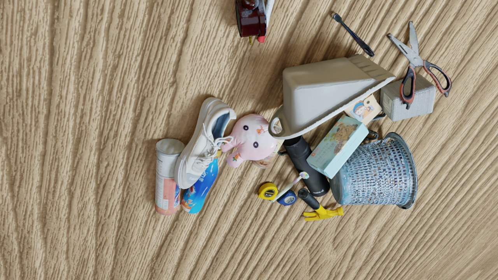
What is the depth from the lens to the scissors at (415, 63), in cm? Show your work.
Edges: (408, 24), (448, 93)
True span across the view: about 20.4 cm
Span in the image = sqrt((448 - 408)^2 + (93 - 24)^2) = 80 px
Focal length: about 360 px
Depth = focal length * true span / span in the image = 360 * 20.4 / 80 = 91.8 cm
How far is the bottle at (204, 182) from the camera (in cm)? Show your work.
Edges: (218, 149), (188, 212)
True span across the view: about 19.3 cm
Span in the image = sqrt((218 - 188)^2 + (212 - 149)^2) = 70 px
Depth = focal length * true span / span in the image = 360 * 19.3 / 70 = 99.3 cm
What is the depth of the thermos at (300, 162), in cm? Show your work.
Edges: (291, 139), (325, 194)
True span across the view: about 19.3 cm
Span in the image = sqrt((325 - 291)^2 + (194 - 139)^2) = 65 px
Depth = focal length * true span / span in the image = 360 * 19.3 / 65 = 106.9 cm
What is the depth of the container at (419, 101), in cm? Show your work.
Edges: (380, 103), (436, 91)
True span across the view: about 15.7 cm
Span in the image = sqrt((436 - 380)^2 + (103 - 91)^2) = 57 px
Depth = focal length * true span / span in the image = 360 * 15.7 / 57 = 99.2 cm
